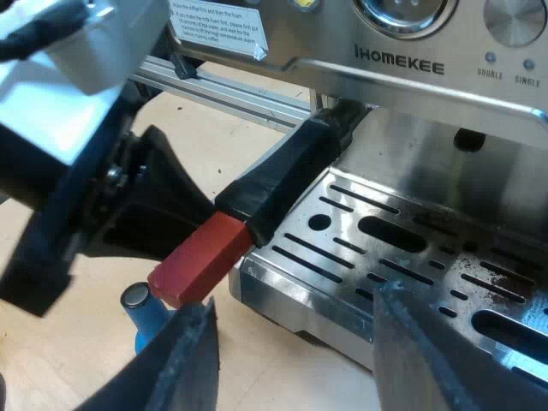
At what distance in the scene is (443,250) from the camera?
382 mm

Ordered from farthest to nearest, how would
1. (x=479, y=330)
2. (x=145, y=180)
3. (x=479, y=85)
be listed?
(x=479, y=330)
(x=145, y=180)
(x=479, y=85)

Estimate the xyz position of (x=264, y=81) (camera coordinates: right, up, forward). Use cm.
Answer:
(-2.4, 18.1, 70.9)

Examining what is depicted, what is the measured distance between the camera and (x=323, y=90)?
24.5 cm

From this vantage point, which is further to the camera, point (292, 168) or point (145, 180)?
point (292, 168)

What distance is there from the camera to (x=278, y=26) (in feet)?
0.78

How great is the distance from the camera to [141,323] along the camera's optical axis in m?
0.40

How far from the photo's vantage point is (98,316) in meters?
0.47

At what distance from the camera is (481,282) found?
14.03 inches

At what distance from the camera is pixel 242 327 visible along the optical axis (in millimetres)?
435

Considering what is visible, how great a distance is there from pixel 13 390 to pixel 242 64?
0.34 m

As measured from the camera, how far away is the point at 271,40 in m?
0.25

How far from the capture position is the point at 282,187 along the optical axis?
0.27 meters

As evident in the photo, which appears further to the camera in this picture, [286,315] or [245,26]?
[286,315]

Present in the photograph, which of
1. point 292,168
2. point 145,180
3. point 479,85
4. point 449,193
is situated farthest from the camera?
point 449,193

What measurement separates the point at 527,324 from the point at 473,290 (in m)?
0.04

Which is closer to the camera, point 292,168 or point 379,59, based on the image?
point 379,59

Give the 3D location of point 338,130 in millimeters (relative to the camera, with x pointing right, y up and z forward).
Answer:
(33, 48, 299)

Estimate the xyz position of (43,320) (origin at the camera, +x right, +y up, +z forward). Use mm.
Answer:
(-219, -97, 486)

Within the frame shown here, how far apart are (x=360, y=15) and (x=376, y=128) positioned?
8.26 inches

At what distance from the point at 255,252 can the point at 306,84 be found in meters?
0.19

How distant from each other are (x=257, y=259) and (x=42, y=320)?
0.22 meters

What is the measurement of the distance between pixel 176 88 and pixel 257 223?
52.1 centimetres
